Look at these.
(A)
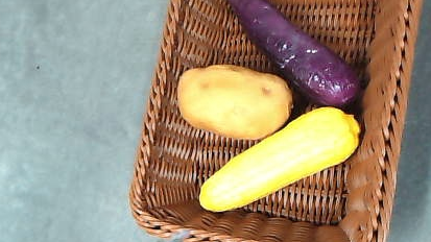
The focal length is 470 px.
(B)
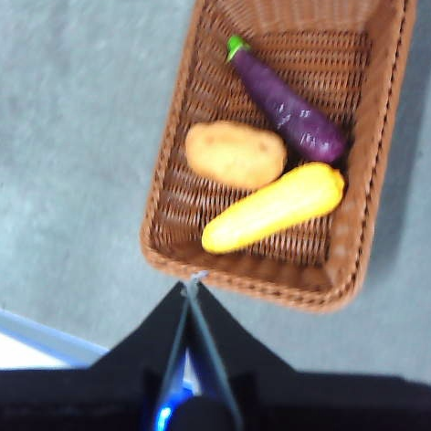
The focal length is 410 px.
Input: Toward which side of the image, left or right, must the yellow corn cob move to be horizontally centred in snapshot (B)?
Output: left
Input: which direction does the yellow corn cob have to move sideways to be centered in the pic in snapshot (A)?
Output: left
